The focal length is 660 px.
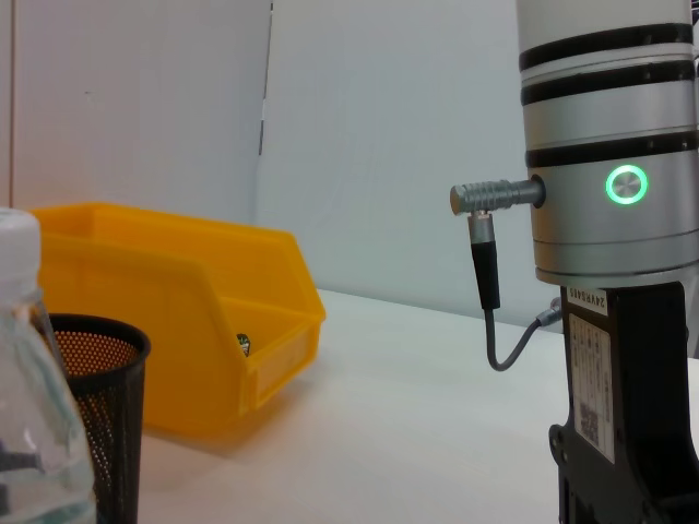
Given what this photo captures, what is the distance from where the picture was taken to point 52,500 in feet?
0.517

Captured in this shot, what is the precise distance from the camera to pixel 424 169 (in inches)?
31.56

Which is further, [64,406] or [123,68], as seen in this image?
[123,68]

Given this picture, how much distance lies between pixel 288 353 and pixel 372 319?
11.62 inches

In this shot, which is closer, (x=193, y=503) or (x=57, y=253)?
(x=193, y=503)

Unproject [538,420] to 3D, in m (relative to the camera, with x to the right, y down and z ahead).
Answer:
(0.154, 0.122, 0.523)

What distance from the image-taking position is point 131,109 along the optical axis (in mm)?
598

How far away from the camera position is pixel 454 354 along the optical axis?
2.162 feet

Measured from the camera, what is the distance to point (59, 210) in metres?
0.522

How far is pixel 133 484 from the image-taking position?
30.1cm

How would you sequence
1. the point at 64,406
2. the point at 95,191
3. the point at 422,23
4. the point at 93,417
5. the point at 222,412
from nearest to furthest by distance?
1. the point at 64,406
2. the point at 93,417
3. the point at 222,412
4. the point at 95,191
5. the point at 422,23

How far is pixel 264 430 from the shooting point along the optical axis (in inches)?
17.98

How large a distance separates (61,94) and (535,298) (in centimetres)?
55.4

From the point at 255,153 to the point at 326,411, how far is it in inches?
17.46

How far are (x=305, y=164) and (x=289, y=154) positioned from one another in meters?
0.024

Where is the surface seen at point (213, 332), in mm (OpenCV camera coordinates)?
(-77, 41, 399)

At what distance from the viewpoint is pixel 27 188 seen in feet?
1.640

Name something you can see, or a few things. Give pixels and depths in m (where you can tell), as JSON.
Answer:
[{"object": "black mesh pen holder", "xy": [104, 405]}, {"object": "clear bottle", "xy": [27, 427]}, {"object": "yellow bin", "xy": [187, 329], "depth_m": 0.406}]
